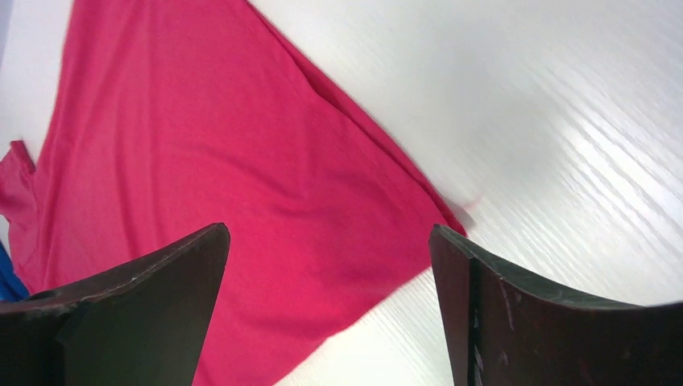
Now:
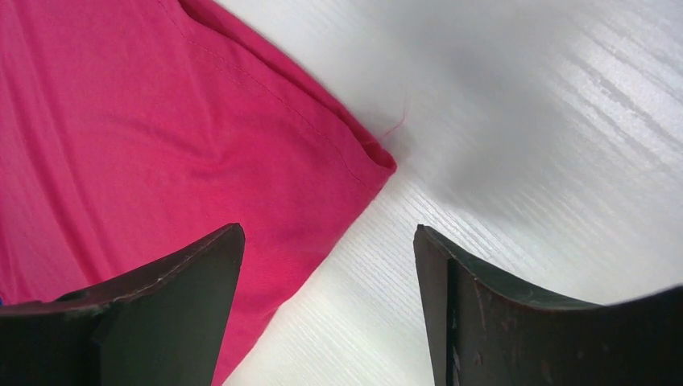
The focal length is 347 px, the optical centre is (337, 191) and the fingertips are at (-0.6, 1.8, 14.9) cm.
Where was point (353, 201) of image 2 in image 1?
[424, 255]
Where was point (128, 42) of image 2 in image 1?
[245, 96]
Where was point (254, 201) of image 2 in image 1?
[330, 242]
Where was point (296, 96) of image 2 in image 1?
[390, 167]
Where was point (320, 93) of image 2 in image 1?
[411, 169]
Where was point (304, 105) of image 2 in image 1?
[396, 175]
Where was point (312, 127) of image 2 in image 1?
[398, 192]
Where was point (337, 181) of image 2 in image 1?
[413, 238]
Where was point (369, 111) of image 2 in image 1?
[449, 190]
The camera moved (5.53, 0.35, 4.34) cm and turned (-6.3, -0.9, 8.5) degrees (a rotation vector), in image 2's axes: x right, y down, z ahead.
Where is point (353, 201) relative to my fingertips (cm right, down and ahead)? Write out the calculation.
Same point in image 1: (424, 255)
Lens distortion: small
Corrected for the turn = (424, 255) rotated by (6.3, 0.9, -8.5) degrees = (434, 203)
Parallax in x = 434 − 353 = 81 px
Pixels from centre = 434 − 337 = 97 px
Depth = (focal length × move right − pixels from centre × move ahead) ÷ parallax = (347 × 5.53 − 97 × 4.34) ÷ 81 = (1918.91 − 420.98) ÷ 81 = 1497.93 ÷ 81 = 18.5 cm
Right of the camera = (x − centre x) × depth ÷ focal length = (353 − 337) × 18.5 ÷ 347 = 0.9 cm
Down from the camera = (y − centre y) × depth ÷ focal length = (201 − 191) × 18.5 ÷ 347 = 0.5 cm
Offset = (right, down, depth) − fingertips = (0.9, 0.5, 18.5) − (-0.6, 1.8, 14.9) = (1.5, -1.3, 3.6) cm
Between the fingers? no
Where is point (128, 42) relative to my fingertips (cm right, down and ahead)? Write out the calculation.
Same point in image 1: (245, 96)
Lens distortion: small
Corrected for the turn = (245, 96) rotated by (6.3, 0.9, -8.5) degrees = (231, 69)
Parallax in x = 231 − 128 = 103 px
Pixels from centre = 231 − 337 = -106 px
Depth = (focal length × move right − pixels from centre × move ahead) ÷ parallax = (347 × 5.53 − (-106) × 4.34) ÷ 103 = (1918.91 − (-460.04)) ÷ 103 = 2378.95 ÷ 103 = 23.1 cm
Right of the camera ≈ -14.2 cm
Down from the camera ≈ -10.1 cm
Offset = (right, down, depth) − fingertips = (-14.2, -10.1, 23.1) − (-0.6, 1.8, 14.9) = (-13.6, -11.9, 8.2) cm
Between the fingers? no
